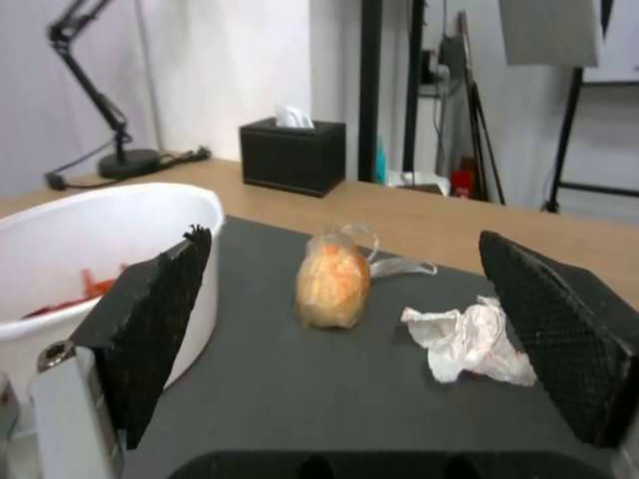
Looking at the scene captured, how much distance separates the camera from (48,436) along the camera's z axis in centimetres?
5.9

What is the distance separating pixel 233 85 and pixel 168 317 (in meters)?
0.783

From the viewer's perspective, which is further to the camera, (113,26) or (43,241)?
(113,26)

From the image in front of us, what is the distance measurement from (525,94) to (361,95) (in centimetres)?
204.9

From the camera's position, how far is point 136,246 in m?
0.384

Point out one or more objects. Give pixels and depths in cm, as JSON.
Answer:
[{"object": "tissue", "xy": [476, 339], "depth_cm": 29.2}]

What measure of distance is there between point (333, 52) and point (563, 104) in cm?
216.9

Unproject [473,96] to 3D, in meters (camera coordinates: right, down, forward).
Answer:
(1.083, -0.751, 2.271)

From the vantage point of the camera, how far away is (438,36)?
2.275 meters

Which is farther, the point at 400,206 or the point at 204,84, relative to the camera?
the point at 204,84

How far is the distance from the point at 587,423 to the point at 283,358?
25.7 centimetres

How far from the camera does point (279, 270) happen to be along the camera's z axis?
43.1cm

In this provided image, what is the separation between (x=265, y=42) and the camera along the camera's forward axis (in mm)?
724

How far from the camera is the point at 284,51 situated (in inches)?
27.97

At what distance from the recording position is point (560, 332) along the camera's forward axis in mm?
85

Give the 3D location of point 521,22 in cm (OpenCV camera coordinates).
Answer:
(88.1, -70.8, 140.2)

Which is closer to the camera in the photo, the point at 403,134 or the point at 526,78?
the point at 403,134

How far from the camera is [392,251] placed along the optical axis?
47.7cm
